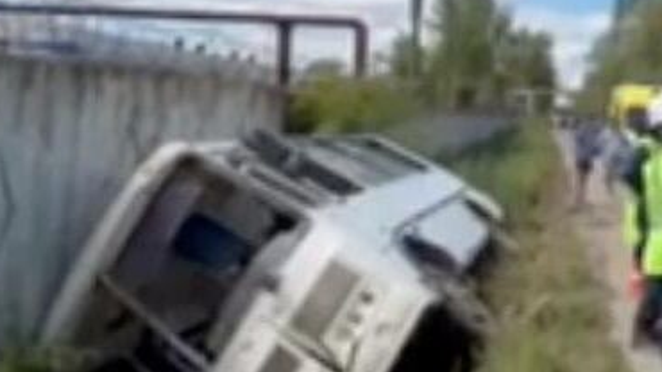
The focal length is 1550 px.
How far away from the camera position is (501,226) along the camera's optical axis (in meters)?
17.0

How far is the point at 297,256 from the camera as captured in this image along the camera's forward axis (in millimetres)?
8948

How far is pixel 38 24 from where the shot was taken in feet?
46.0

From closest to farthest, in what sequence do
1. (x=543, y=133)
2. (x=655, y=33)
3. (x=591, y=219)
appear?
(x=591, y=219), (x=543, y=133), (x=655, y=33)

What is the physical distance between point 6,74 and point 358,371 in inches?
102

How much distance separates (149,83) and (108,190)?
133cm

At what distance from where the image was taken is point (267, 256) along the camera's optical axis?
9.34 metres

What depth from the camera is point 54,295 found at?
9.94m

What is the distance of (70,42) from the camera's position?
12.9 metres

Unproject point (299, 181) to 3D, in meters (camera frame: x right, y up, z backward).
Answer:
(-0.21, 0.03, -10.68)

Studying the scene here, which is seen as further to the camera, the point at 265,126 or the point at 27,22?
the point at 265,126

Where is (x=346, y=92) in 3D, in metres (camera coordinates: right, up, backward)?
(0.23, 1.39, -22.85)

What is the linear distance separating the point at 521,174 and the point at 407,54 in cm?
1834

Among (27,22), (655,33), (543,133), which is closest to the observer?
(27,22)

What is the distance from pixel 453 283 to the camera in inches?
394

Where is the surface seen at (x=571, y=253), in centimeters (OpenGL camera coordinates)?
(246, -69, -1569)

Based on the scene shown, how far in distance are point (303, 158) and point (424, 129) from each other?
1395 centimetres

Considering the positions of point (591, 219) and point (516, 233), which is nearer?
point (516, 233)

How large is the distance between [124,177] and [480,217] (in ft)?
17.0

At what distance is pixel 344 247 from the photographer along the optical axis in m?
8.94

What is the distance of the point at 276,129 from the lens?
61.4 ft

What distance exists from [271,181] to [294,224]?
44cm
